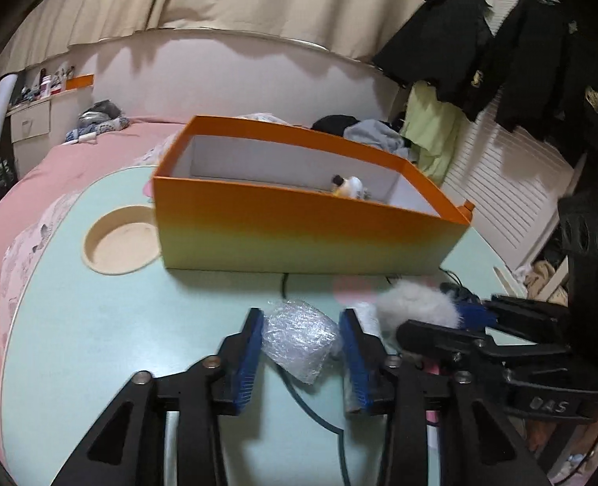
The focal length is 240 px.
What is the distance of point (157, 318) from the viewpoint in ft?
0.39

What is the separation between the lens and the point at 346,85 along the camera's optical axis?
46.64 inches

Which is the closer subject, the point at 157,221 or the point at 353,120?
the point at 157,221

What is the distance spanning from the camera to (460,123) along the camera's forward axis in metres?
0.82

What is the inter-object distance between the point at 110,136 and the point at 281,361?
132.3 centimetres

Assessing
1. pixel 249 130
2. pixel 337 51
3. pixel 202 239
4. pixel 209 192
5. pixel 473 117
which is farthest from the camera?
pixel 337 51

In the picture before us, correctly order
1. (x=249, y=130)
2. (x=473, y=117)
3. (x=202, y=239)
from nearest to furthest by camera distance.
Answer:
(x=202, y=239) < (x=249, y=130) < (x=473, y=117)

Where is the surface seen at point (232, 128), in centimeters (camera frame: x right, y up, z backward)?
(-6.3, 10.9, -20.4)

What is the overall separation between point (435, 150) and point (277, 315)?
1.10 meters

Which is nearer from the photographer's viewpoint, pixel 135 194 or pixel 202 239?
pixel 202 239

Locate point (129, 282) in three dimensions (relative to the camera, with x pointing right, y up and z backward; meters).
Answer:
(-0.112, -0.025, -0.130)

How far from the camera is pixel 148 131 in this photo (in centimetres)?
94.8

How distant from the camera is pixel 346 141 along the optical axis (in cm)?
23.8

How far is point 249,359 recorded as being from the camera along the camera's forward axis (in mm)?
84

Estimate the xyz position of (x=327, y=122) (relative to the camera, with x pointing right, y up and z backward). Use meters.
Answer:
(0.157, 0.672, -1.220)

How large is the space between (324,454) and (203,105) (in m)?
1.46

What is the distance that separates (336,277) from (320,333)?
0.258 ft

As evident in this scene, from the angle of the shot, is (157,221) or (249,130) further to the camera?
(249,130)

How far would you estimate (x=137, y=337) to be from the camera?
0.11 meters

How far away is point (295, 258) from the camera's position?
16.6 cm

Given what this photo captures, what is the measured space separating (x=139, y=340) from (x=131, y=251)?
77mm

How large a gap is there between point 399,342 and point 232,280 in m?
0.11

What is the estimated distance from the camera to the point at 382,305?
0.14 m
